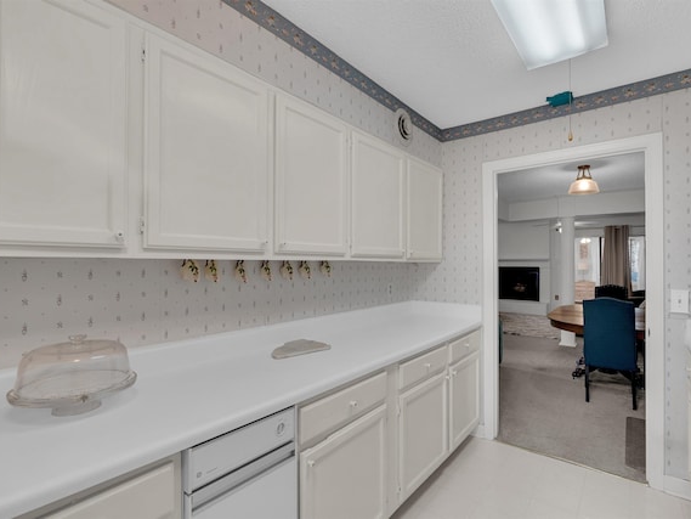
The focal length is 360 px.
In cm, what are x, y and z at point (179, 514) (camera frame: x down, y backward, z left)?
(66, -95, 43)

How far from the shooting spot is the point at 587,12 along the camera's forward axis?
5.18 ft

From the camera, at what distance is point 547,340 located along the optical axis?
6.04 metres

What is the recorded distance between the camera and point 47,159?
3.19ft

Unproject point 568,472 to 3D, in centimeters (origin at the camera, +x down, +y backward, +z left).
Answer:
(137, -232, -145)

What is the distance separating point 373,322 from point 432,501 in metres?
1.10

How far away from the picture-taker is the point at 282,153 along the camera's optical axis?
5.17 feet

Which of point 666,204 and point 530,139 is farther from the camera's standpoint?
point 530,139

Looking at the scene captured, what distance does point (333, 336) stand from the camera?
2.18 metres

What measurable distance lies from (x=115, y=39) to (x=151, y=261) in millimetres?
753

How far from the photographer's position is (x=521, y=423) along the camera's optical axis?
298cm

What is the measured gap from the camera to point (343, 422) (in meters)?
1.45

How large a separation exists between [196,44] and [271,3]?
1.51 ft

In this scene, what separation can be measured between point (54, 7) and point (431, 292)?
2.77 m

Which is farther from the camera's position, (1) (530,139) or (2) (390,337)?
(1) (530,139)

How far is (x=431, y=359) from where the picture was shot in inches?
81.4

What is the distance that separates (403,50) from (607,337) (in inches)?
129

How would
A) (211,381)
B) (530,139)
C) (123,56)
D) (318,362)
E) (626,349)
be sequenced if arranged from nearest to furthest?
(123,56), (211,381), (318,362), (530,139), (626,349)

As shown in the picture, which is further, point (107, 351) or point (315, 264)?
point (315, 264)

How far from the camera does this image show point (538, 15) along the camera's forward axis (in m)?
1.61

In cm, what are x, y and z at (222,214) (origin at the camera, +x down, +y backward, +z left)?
(-17, -137, 46)

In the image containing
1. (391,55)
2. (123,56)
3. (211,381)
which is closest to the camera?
(123,56)

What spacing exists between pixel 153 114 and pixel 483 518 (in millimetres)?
2392
